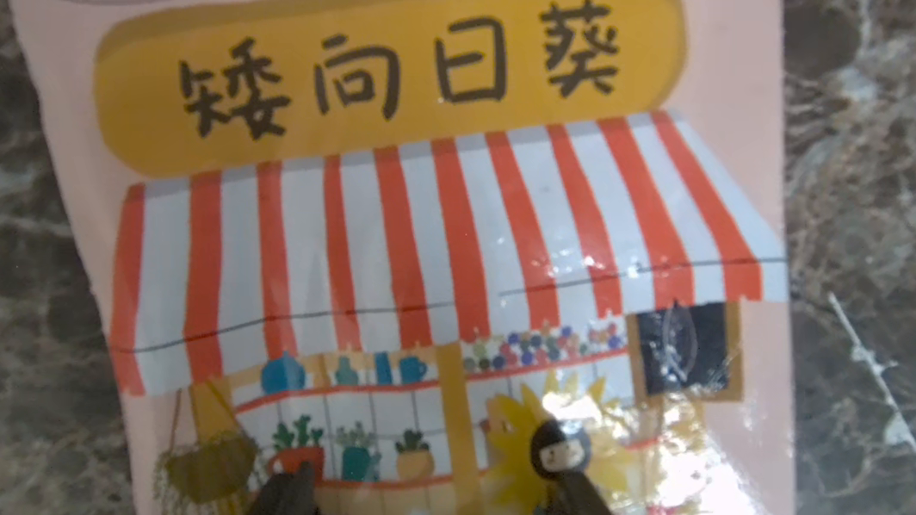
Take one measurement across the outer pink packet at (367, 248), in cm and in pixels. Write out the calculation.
True size ≈ 11.4 cm
Endpoints: (82, 255), (780, 240)
Apparent size = √((780 - 82)² + (255 - 240)²) = 698 px
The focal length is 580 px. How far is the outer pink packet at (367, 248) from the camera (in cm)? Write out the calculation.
Distance = focal length · true size / apparent size = 580 · 11.4 / 698 = 9.5 cm
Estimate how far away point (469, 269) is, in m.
0.09
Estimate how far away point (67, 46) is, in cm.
8.8
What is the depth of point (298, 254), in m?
0.09
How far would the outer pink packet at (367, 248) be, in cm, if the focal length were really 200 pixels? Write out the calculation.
Distance = focal length · true size / apparent size = 200 · 11.4 / 698 = 3.3 cm
